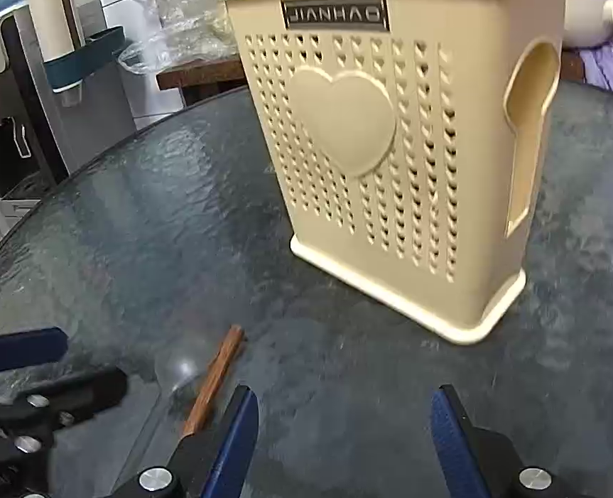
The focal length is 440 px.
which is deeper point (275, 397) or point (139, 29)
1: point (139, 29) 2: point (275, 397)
1
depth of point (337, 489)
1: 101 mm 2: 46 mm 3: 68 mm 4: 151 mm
4
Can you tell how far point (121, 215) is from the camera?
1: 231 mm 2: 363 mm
2
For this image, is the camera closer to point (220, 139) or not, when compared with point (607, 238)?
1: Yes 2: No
2
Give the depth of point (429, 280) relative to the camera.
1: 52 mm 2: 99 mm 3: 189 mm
3
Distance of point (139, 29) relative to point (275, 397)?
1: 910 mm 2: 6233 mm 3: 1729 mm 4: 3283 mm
1
